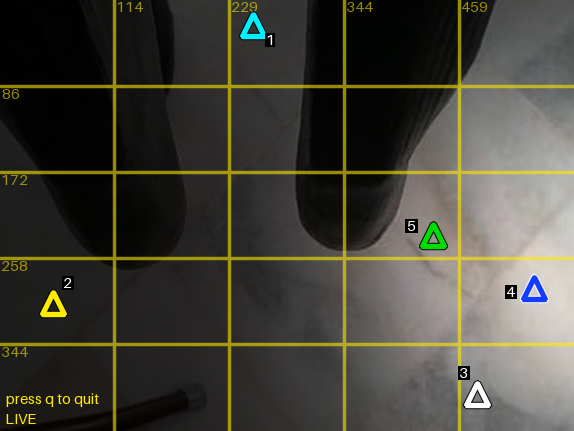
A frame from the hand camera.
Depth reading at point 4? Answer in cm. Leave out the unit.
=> 73.5
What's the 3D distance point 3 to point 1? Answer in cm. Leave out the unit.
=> 47.6
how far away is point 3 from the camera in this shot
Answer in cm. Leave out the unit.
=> 73.1
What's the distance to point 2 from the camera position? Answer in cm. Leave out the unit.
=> 67.7
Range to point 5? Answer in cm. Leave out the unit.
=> 72.0
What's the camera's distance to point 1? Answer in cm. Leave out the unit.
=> 69.3
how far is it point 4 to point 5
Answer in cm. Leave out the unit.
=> 13.4
